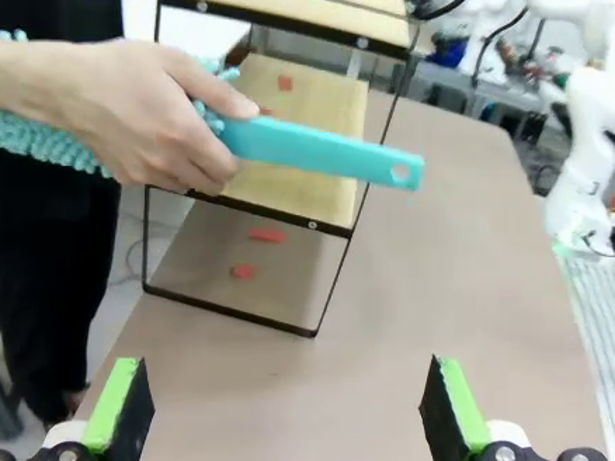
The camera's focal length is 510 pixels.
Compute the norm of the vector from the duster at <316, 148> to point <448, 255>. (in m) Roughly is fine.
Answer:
approximately 0.49m
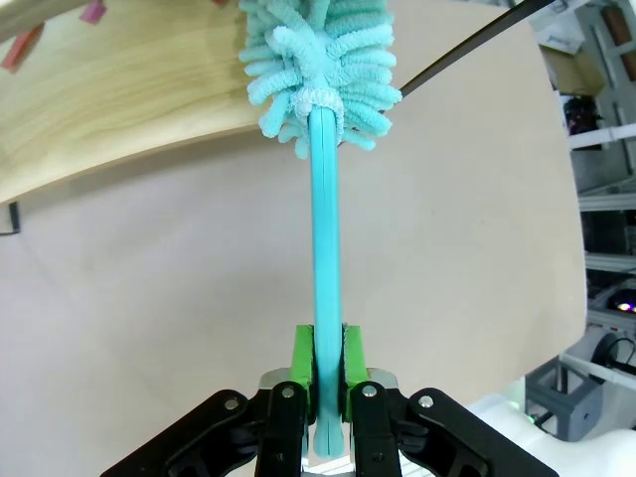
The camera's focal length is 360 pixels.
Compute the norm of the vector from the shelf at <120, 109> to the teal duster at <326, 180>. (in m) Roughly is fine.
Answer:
approximately 0.18m
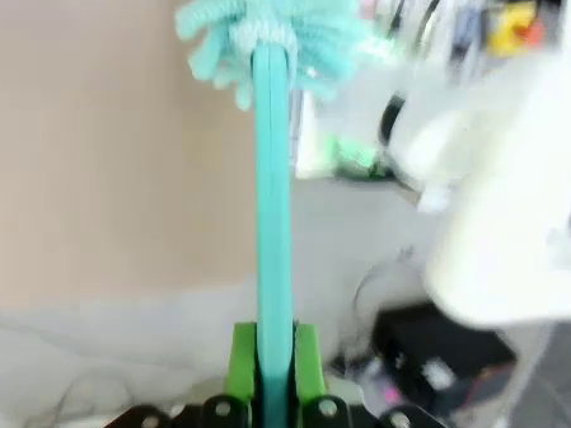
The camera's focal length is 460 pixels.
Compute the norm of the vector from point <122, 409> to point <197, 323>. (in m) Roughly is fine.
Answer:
approximately 0.56m
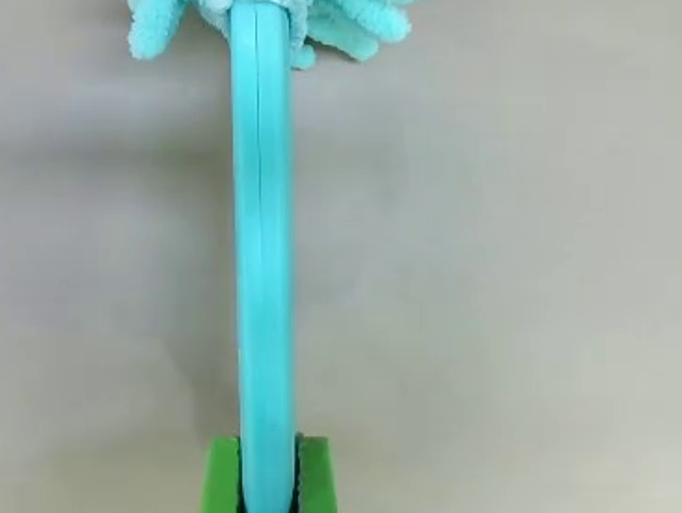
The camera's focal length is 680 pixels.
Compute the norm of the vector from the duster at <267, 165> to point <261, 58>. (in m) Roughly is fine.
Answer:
approximately 0.02m
